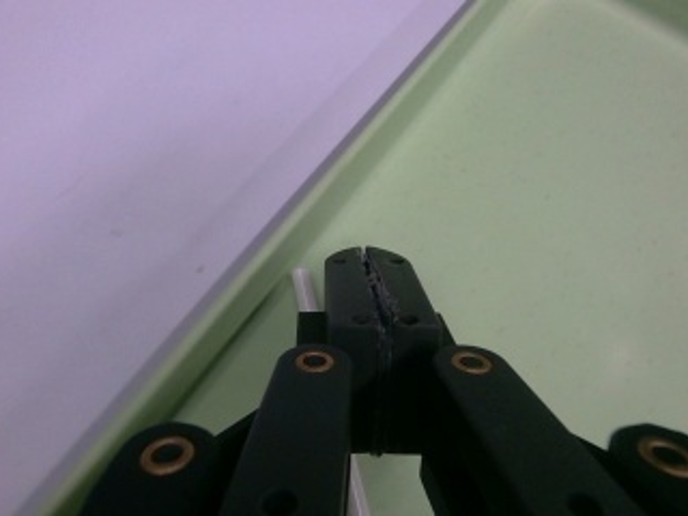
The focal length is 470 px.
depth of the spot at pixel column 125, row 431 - 8.3cm.
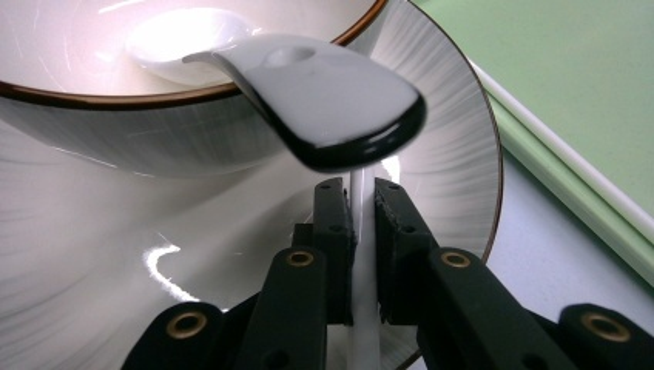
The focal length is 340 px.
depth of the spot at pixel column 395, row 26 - 14.2cm.
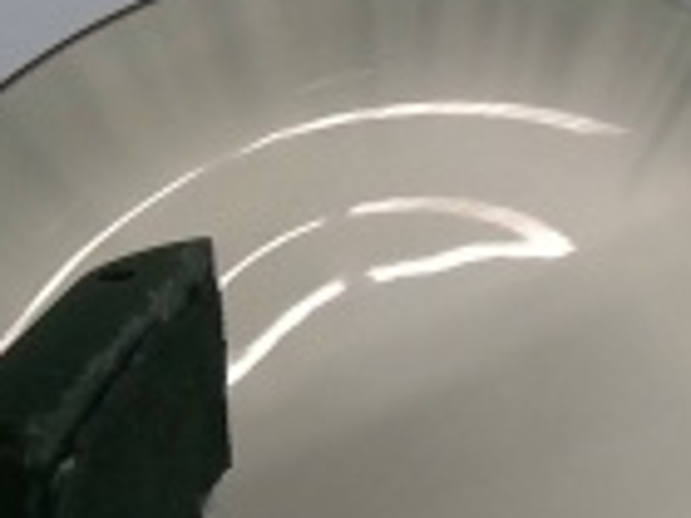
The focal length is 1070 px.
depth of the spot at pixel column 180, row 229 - 17.8cm.
